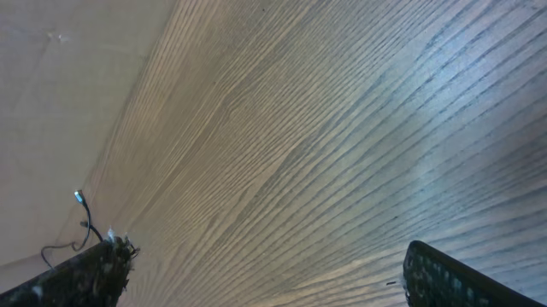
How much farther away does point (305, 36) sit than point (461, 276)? Roughly 18.9 cm.
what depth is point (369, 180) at It's roughly 23.8 cm from the lens.
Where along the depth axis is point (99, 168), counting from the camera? 57.4 cm, roughly.
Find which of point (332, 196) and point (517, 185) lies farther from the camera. That would be point (332, 196).
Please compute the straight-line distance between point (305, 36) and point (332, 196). approx 15.2 cm
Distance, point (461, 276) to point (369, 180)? Roughly 17.4 cm in a straight line.
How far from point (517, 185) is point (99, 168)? Approximately 65.1 cm.
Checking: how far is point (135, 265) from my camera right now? About 52.8 cm from the camera.
